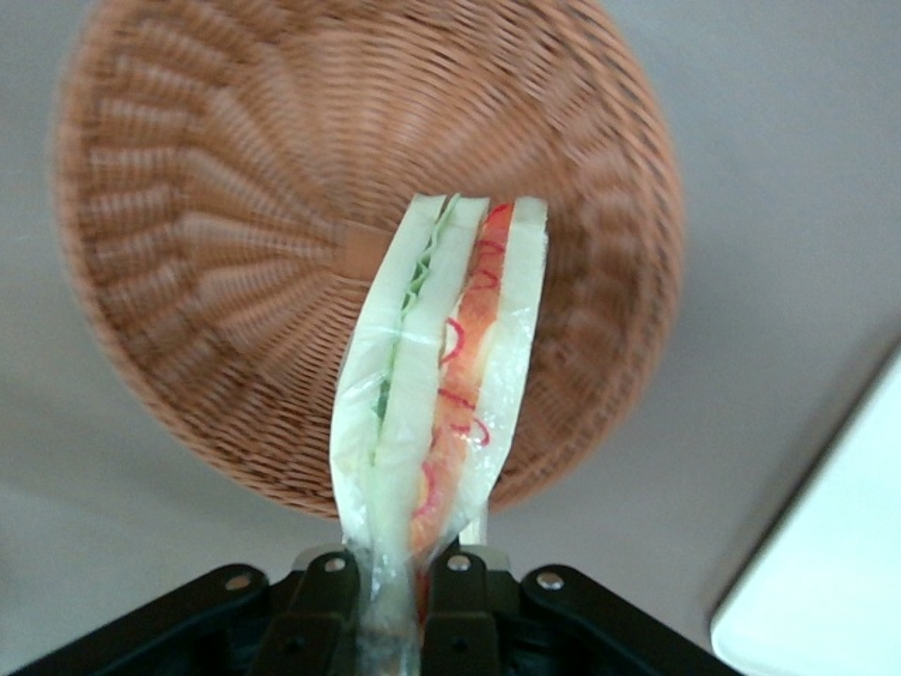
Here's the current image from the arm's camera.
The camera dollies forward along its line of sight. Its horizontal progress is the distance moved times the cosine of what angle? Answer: Roughly 67 degrees
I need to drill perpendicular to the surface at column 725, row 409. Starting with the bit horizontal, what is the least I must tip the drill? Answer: Roughly 90 degrees
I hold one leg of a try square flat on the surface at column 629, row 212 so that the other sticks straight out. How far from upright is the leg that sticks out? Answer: Roughly 64 degrees
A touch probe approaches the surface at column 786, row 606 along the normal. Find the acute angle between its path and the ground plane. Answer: Roughly 89 degrees
